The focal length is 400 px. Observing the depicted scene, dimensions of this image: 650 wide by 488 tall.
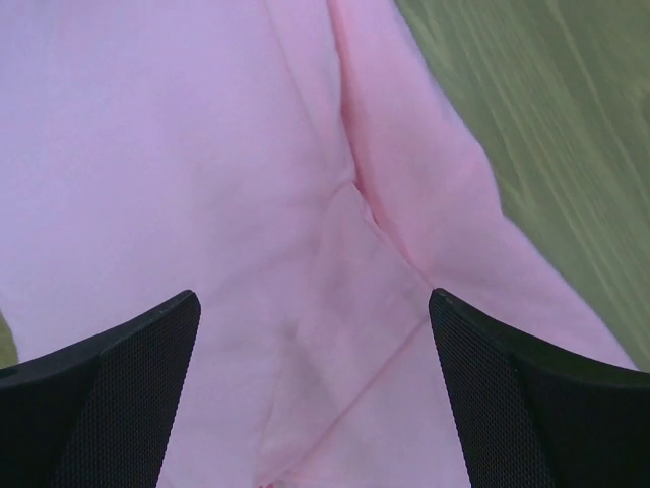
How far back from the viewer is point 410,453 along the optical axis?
0.23m

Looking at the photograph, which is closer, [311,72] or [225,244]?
[311,72]

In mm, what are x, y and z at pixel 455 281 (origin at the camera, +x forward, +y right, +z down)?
(215, 69, 19)

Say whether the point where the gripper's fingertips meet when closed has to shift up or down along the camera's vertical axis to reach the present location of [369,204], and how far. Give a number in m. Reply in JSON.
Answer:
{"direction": "up", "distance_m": 0.042}

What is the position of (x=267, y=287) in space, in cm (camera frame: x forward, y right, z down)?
(24.2, -3.6, 2.5)

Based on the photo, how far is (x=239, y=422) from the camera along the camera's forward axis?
254 mm

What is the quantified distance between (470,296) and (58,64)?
1.000 feet

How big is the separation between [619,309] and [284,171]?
0.19m

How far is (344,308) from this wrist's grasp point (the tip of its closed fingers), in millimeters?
87

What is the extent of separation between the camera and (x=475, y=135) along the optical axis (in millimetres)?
214

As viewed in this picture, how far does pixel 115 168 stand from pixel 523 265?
257 mm

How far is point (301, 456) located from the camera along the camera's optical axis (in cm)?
24.5

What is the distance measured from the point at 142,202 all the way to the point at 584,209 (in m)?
0.26

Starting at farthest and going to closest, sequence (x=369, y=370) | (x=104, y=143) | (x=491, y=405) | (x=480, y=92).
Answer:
(x=104, y=143)
(x=369, y=370)
(x=480, y=92)
(x=491, y=405)

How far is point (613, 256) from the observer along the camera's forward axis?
0.663ft

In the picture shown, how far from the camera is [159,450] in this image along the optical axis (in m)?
0.12

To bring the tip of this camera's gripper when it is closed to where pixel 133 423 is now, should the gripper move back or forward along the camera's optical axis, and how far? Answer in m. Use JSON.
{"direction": "back", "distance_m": 0.047}

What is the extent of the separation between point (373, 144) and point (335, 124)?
0.02m

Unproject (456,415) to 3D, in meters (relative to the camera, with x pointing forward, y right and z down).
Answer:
(0.124, 0.040, 0.053)

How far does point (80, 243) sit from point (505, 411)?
0.28m

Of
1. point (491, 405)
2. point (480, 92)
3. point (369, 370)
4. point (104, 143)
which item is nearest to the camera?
point (491, 405)

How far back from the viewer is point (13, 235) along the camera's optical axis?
28.5 cm

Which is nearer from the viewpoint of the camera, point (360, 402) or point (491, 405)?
point (491, 405)

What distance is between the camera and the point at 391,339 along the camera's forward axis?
0.23 meters

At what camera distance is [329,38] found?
214 mm

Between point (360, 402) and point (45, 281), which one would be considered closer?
point (360, 402)

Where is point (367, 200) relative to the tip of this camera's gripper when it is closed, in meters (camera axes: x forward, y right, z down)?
(0.079, 0.028, -0.045)
